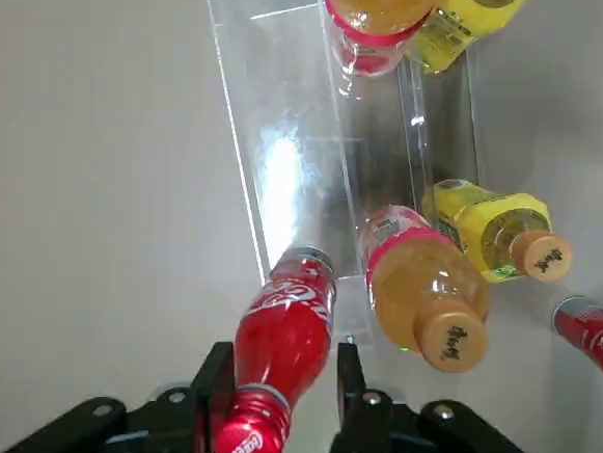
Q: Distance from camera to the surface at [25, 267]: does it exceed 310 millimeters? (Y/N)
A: Y.
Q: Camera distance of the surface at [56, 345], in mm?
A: 536 millimeters.
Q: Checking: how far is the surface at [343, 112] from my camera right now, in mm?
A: 445 millimeters.
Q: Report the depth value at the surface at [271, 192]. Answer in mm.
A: 469 millimeters.
